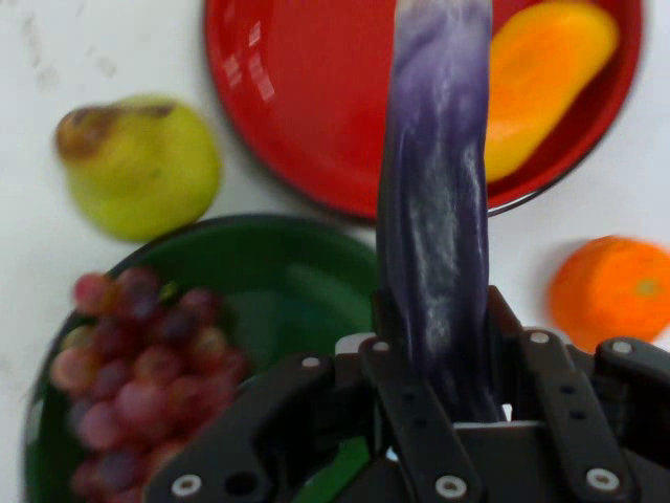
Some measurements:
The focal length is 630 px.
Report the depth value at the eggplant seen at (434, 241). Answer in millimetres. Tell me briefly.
The eggplant seen at (434, 241) lies at roughly 168 mm from the camera.
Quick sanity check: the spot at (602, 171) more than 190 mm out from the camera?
Yes.
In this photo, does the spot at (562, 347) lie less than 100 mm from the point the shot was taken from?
No.
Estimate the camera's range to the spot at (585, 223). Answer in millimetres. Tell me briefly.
The spot at (585, 223) has a depth from the camera of 356 mm.
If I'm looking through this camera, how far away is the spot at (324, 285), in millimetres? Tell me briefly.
The z-distance from the camera to the spot at (324, 285) is 348 mm.
